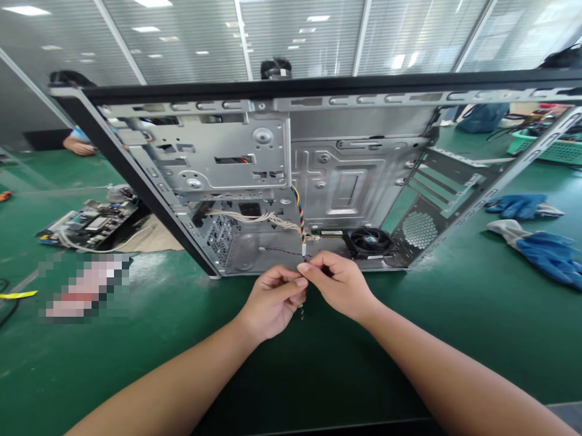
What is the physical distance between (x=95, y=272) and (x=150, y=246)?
11.9cm

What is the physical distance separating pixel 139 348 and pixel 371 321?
337 mm

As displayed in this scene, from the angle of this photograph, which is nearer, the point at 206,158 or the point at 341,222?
the point at 206,158

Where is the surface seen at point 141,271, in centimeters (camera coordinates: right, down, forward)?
(-32.9, 15.6, 40.4)

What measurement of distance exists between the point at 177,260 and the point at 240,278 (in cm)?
17.3

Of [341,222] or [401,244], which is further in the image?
[341,222]

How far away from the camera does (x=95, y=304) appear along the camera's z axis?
0.387 meters

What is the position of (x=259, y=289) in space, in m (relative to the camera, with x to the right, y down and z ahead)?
(-0.047, 0.139, 0.275)

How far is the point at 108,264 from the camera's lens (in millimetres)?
406

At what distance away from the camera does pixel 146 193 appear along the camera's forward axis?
20.0cm

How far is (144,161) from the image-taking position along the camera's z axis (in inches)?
6.75

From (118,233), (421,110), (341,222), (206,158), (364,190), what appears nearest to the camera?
(206,158)

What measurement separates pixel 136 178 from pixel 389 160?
1.220 feet

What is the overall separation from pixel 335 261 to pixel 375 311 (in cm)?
8.9

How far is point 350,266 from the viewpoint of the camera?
0.249 metres

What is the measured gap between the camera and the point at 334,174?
36.6cm

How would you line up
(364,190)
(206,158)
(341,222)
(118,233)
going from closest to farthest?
(206,158) → (364,190) → (341,222) → (118,233)

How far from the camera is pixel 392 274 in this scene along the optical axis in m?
0.387

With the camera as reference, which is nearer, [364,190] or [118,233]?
[364,190]

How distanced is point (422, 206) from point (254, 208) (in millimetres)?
330

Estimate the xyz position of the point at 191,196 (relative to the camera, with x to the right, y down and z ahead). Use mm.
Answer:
(-127, -35, 242)

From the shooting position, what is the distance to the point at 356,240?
1.297 ft

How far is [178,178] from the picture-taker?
0.196m
